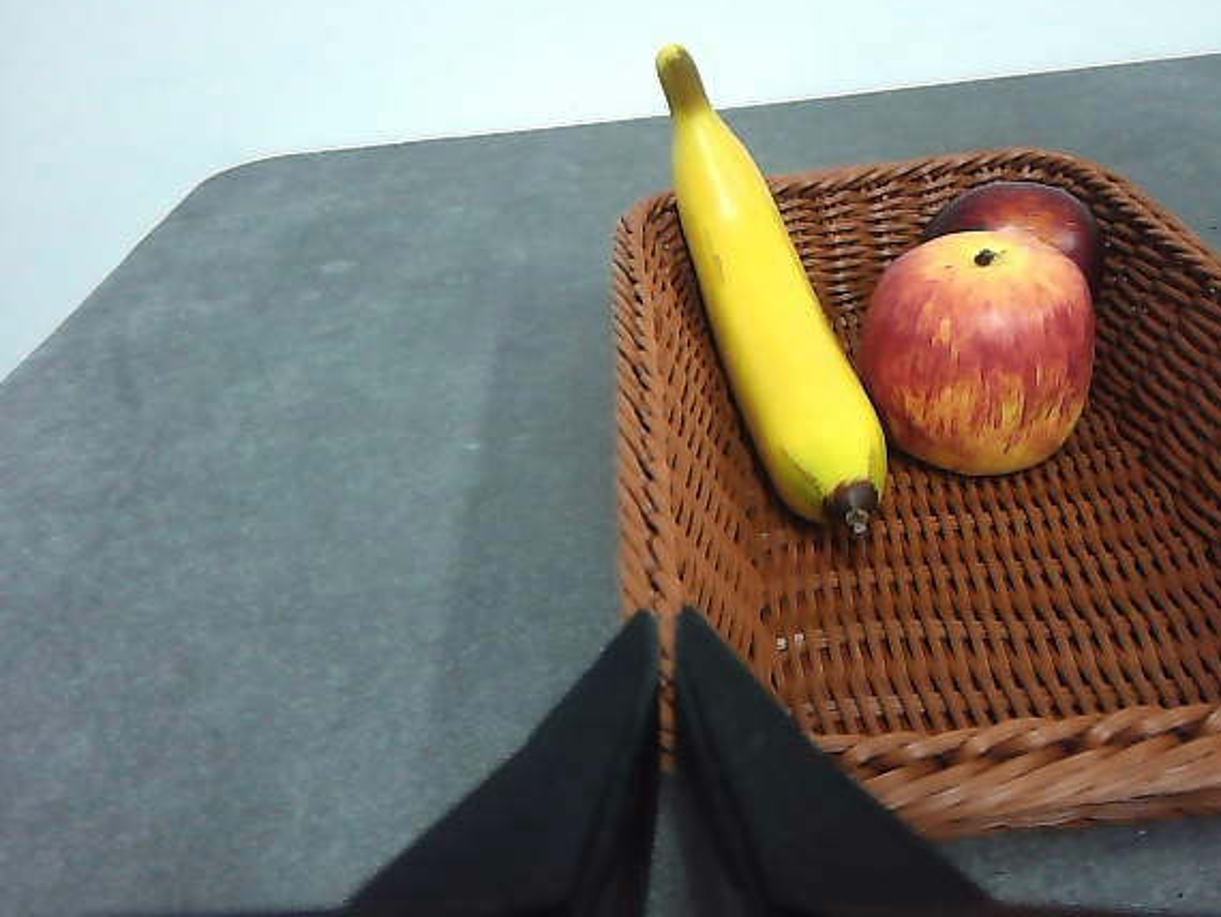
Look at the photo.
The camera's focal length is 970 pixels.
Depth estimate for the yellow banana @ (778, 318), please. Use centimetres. It's about 32.1 centimetres away.
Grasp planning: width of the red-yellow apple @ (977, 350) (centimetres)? About 6.8 centimetres across.
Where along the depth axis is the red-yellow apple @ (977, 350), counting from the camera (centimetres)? Estimated at 28.0 centimetres.
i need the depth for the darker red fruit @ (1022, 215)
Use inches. 13.0 inches.
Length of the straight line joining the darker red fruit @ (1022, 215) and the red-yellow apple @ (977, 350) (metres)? Straight line: 0.077 metres.
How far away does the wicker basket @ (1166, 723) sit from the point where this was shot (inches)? 6.9 inches from the camera.
